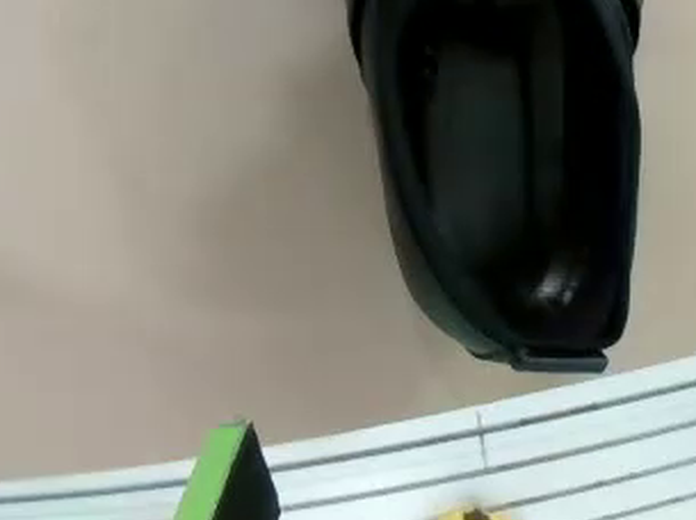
Operator: quick check: the spot at [352, 518] or the spot at [249, 153] closer to cam?
A: the spot at [249, 153] B: the spot at [352, 518]
Robot: A
Operator: Is it the spot at [407, 231] or the spot at [131, 473] that's farther from the camera?
A: the spot at [131, 473] B: the spot at [407, 231]
Robot: A
Operator: how far the spot at [131, 473] from the spot at [249, 153]
A: 0.532 meters B: 0.289 meters C: 0.979 meters
Robot: B
